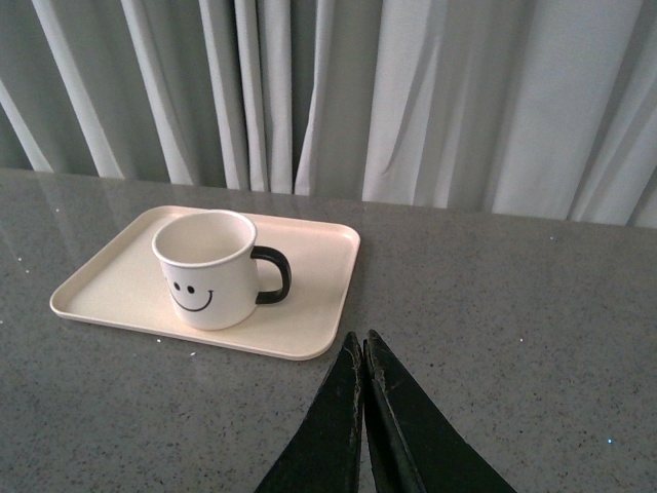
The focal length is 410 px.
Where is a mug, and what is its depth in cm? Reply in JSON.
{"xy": [206, 251], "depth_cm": 43.5}
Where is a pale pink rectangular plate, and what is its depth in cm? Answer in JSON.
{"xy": [117, 290], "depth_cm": 45.1}
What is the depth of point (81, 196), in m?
0.643
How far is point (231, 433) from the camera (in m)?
0.314
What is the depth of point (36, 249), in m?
0.522
